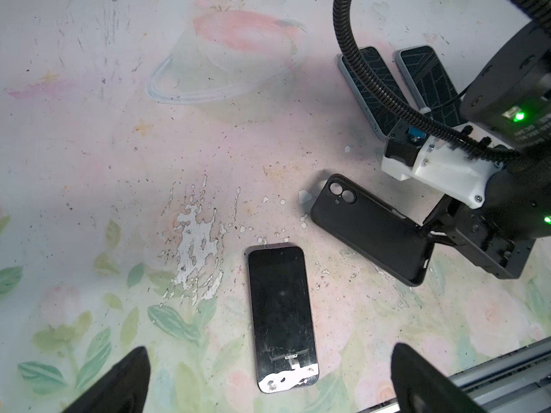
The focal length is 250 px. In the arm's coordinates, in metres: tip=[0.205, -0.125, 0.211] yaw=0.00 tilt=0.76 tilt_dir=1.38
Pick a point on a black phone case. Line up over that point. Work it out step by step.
Black phone case: pixel (369, 228)
Where the gripper would land: (235, 311)
Error right in the image: about 0.166 m
Error up in the image: about 0.091 m
Image right, in the arm's axes = (cos(yaw), sin(yaw)) = (cos(0.00), sin(0.00)) = (1.000, 0.000)
Image up, in the arm's axes = (-sin(yaw), cos(yaw)) = (0.000, 1.000)
Move = error right * image right + error up * image up = 0.166 * (1.000, 0.000) + 0.091 * (0.000, 1.000) = (0.166, 0.091) m
Target = tip + move = (0.205, -0.125) + (0.166, 0.091) = (0.371, -0.034) m
Distance to move = sqrt(0.166^2 + 0.091^2) = 0.189 m
Lined up already (within 0.02 m)? 0.189 >= 0.02, so no
